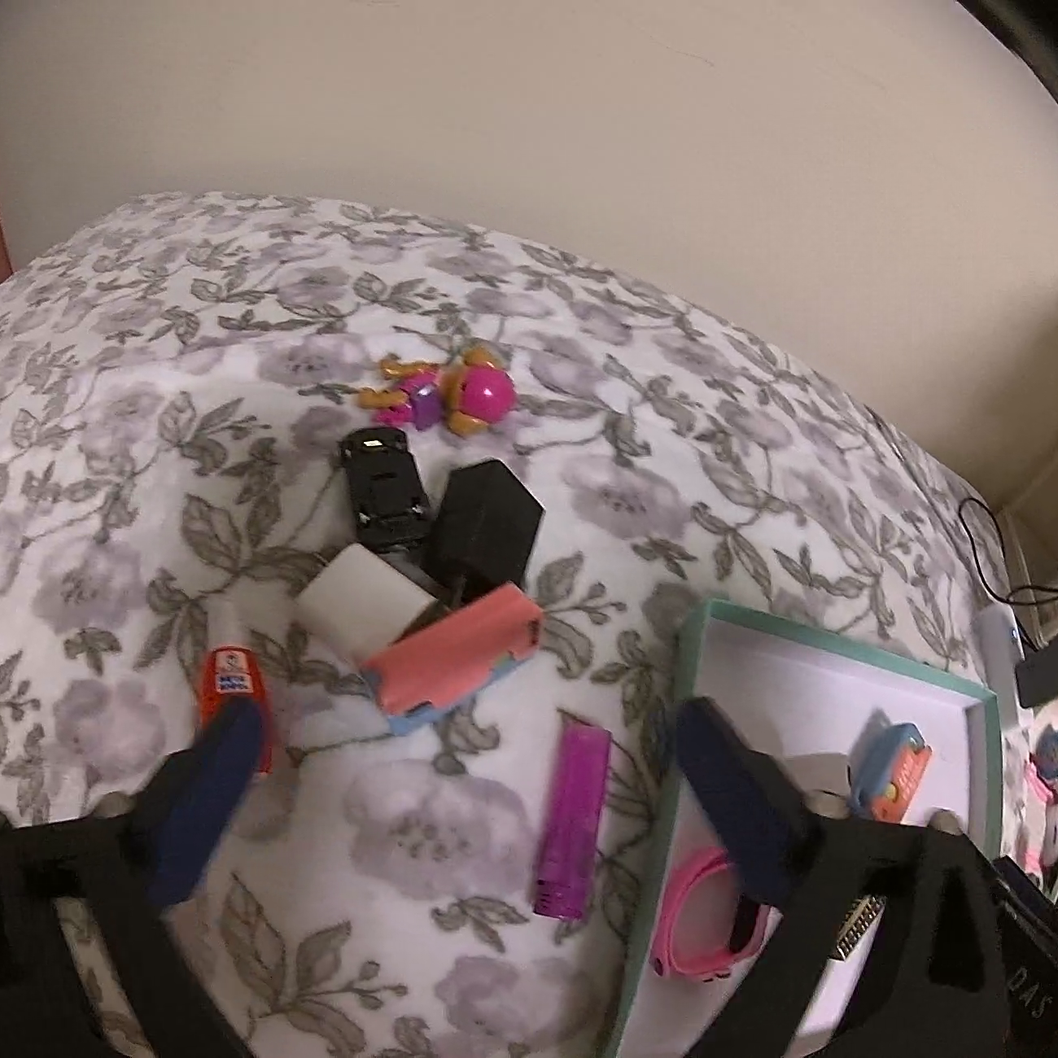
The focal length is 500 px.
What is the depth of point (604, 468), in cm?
27.8
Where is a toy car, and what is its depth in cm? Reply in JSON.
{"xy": [388, 501], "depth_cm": 21.6}
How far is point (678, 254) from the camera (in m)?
0.39
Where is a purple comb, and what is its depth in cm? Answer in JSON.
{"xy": [565, 872], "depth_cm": 16.2}
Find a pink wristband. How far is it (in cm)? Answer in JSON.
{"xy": [750, 916], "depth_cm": 14.6}
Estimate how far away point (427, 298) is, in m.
0.35
